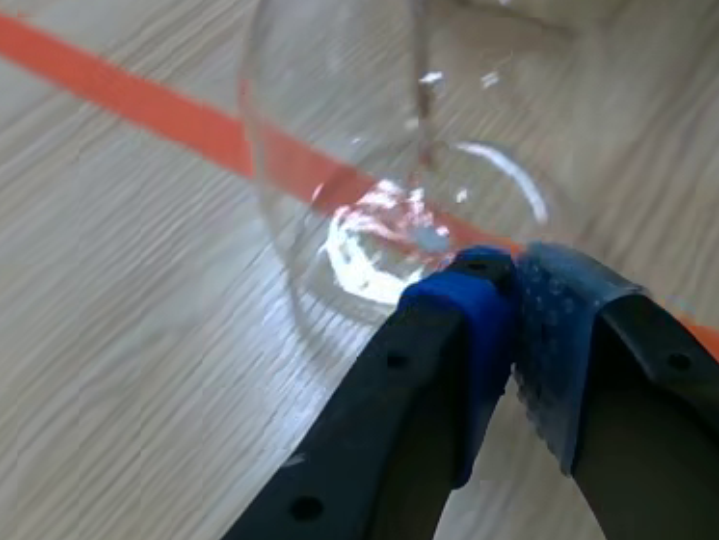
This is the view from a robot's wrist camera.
measured depth of point (284, 274): 9.2 in
point (27, 72) → point (463, 359) length: 10.3 in
closer to viewer point (27, 72) vs point (463, 359): point (463, 359)
est. distance point (315, 461) to point (515, 434): 5.0 in
closer one (point (681, 382), point (629, 66)): point (681, 382)
point (515, 434) depth: 7.6 in
